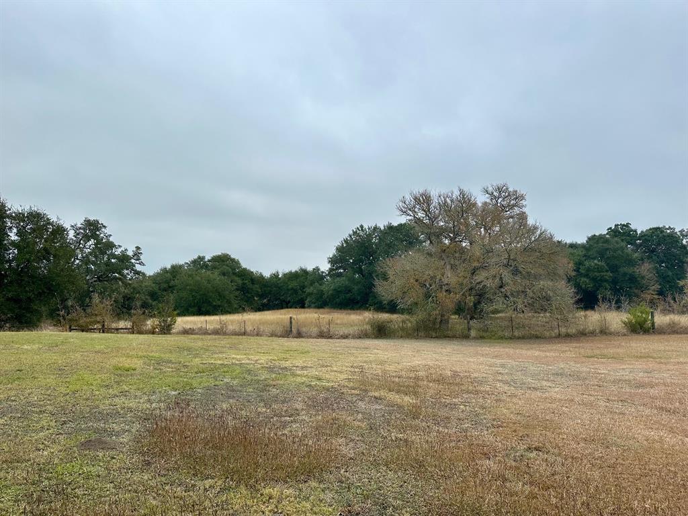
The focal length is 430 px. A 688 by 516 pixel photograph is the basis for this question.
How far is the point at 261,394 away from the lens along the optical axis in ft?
22.0

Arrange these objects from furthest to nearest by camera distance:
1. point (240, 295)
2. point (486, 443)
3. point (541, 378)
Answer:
1. point (240, 295)
2. point (541, 378)
3. point (486, 443)

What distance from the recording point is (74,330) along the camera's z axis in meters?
20.8

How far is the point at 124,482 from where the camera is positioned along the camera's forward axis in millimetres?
3303

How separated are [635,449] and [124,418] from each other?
220 inches

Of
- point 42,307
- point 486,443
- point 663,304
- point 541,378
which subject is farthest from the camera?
point 663,304

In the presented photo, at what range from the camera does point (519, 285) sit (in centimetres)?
2436

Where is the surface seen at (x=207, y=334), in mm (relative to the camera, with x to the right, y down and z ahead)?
(-7101, 3980, 22344)

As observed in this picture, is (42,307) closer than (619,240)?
Yes

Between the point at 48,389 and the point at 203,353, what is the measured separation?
579 centimetres

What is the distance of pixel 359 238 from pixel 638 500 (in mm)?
52109

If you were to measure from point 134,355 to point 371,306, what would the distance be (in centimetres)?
3877

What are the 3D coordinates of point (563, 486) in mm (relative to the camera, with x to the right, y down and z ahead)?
(1723, 1796, 3361)

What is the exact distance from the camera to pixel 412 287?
2573 cm

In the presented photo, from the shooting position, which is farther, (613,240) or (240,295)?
(240,295)

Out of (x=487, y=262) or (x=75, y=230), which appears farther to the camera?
(x=75, y=230)

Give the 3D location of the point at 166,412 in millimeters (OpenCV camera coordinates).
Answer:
(-2212, 1919, 5328)

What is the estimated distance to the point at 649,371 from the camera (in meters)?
10.6

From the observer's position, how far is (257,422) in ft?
16.3

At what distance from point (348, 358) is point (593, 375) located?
20.2 ft

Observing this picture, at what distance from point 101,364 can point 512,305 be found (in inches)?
823

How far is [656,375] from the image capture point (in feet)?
32.3

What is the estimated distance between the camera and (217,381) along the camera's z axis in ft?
25.2
